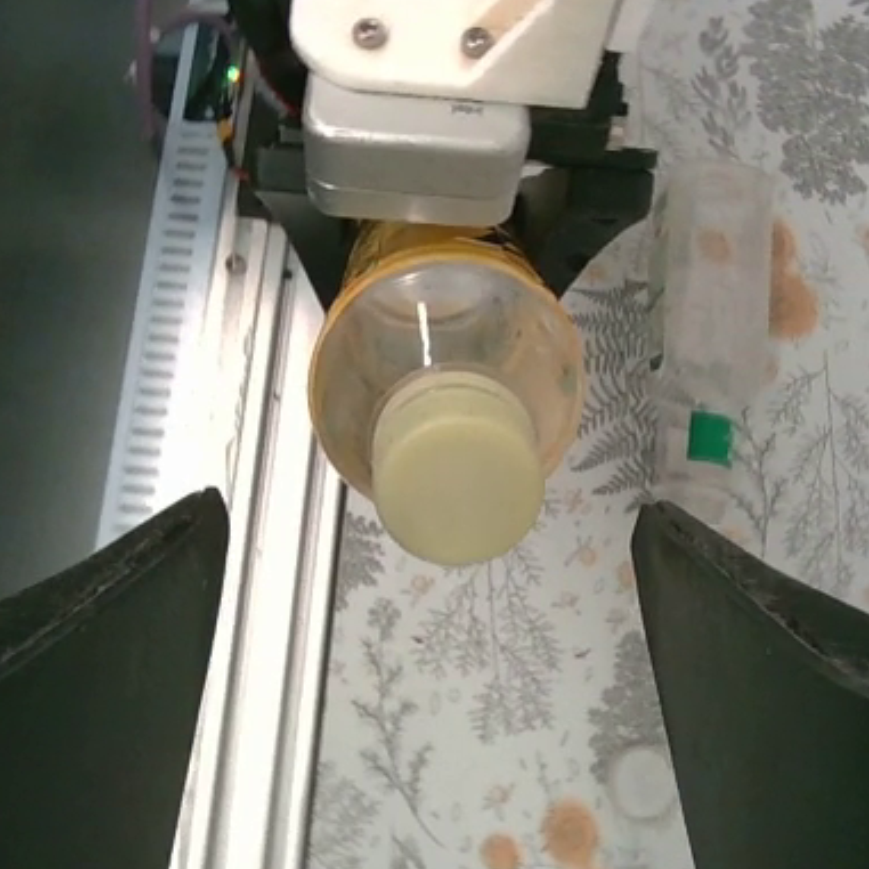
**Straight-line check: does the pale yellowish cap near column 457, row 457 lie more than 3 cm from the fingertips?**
nope

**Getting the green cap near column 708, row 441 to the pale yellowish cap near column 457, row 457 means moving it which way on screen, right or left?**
left

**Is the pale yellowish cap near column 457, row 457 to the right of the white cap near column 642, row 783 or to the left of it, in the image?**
left

